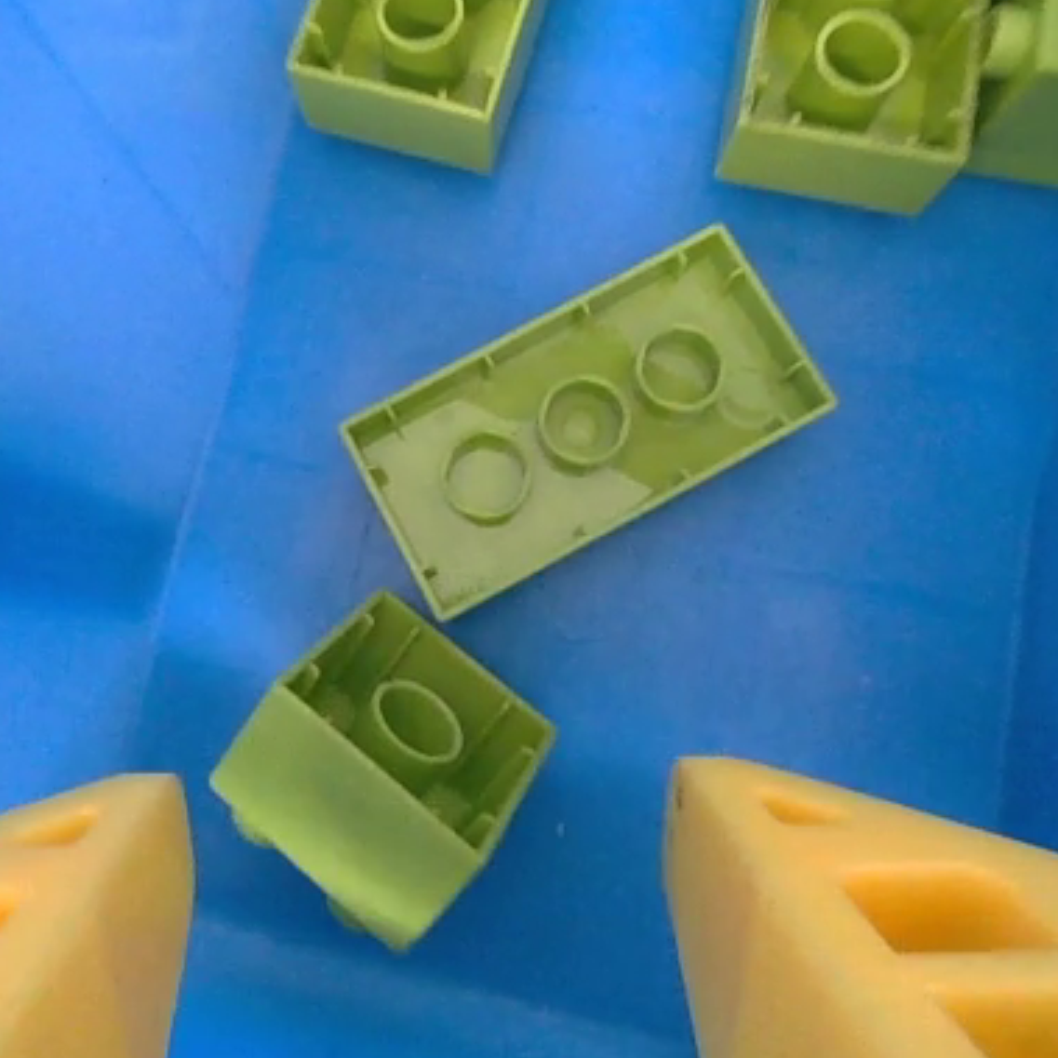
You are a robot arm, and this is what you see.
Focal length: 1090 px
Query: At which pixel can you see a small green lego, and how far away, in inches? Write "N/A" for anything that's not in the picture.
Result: (383,766), 5.2 in
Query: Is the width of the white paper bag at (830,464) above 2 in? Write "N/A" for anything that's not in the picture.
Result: N/A
